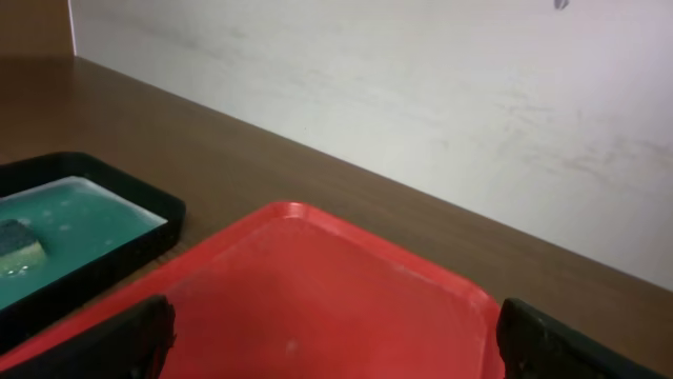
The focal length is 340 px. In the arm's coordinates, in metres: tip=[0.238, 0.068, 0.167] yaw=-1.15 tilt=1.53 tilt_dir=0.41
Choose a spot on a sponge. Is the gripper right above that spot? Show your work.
Sponge: at (22, 252)
Spot straight below the gripper: below the picture
Offset right in the picture ≈ -0.238 m
Offset up in the picture ≈ 0.163 m
Picture right, in the arm's axes = (cos(yaw), sin(yaw)) = (cos(-1.15), sin(-1.15)) = (0.408, -0.913)
Picture up, in the arm's axes = (-sin(yaw), cos(yaw)) = (0.913, 0.408)
Move = offset right * picture right + offset up * picture up = -0.238 * (0.408, -0.913) + 0.163 * (0.913, 0.408) = (0.052, 0.284) m
Goal = tip + move = (0.238, 0.068) + (0.052, 0.284) = (0.290, 0.352) m
Distance to move = sqrt(0.052^2 + 0.284^2) = 0.289 m
Lined up (within 0.02 m)? 0.289 >= 0.02, so no
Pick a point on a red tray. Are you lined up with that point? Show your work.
Red tray: at (307, 301)
Spot straight below the gripper: below the picture
Offset right in the picture ≈ 0.013 m
Offset up in the picture ≈ 0.178 m
Picture right, in the arm's axes = (cos(yaw), sin(yaw)) = (cos(-1.15), sin(-1.15)) = (0.408, -0.913)
Picture up, in the arm's axes = (-sin(yaw), cos(yaw)) = (0.913, 0.408)
Move = offset right * picture right + offset up * picture up = 0.013 * (0.408, -0.913) + 0.178 * (0.913, 0.408) = (0.168, 0.061) m
Goal = tip + move = (0.238, 0.068) + (0.168, 0.061) = (0.406, 0.129) m
Distance to move = sqrt(0.168^2 + 0.061^2) = 0.179 m
Lined up (within 0.02 m)? 0.179 >= 0.02, so no
